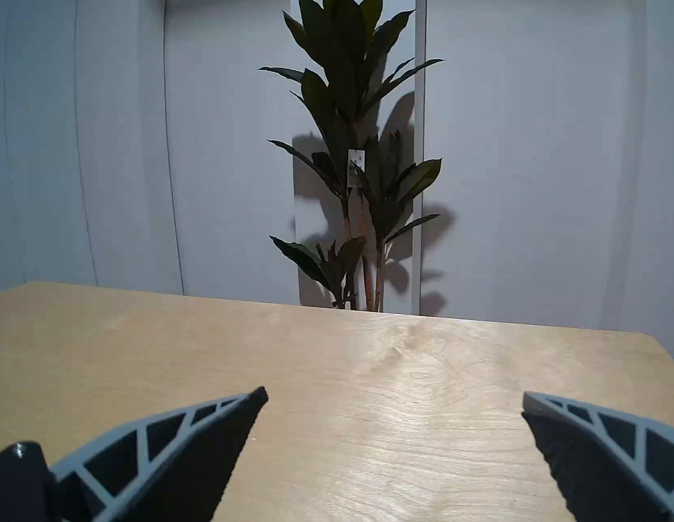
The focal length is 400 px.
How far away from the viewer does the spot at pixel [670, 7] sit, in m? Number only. 1.014
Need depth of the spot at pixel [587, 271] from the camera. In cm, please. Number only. 144.6
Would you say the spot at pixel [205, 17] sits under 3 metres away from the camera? Yes
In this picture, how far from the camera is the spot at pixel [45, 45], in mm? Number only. 1725
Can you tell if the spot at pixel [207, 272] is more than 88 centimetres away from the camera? Yes
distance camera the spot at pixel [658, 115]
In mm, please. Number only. 1103
